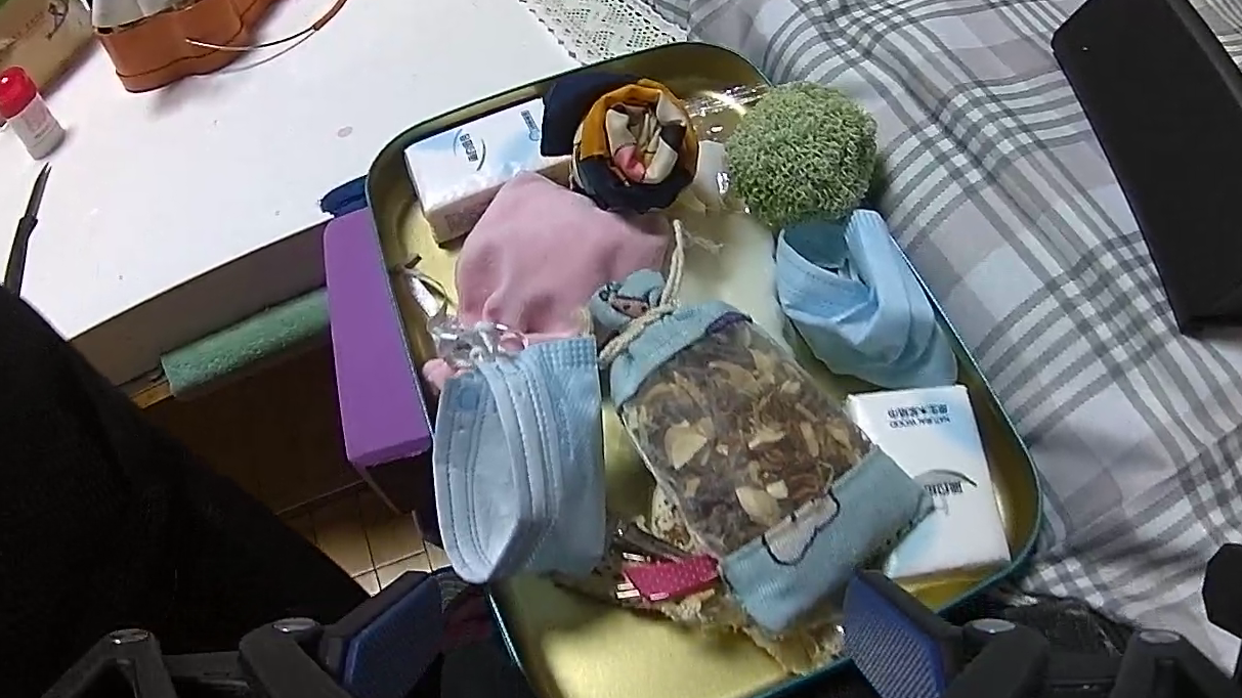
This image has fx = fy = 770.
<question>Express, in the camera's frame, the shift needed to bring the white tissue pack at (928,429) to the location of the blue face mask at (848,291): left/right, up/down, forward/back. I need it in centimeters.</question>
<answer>Left 3.0 centimeters, up 5.1 centimeters and forward 0.3 centimeters.</answer>
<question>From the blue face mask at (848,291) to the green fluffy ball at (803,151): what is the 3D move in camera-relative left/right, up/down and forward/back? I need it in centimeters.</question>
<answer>Left 1.4 centimeters, up 5.5 centimeters and forward 0.5 centimeters.</answer>
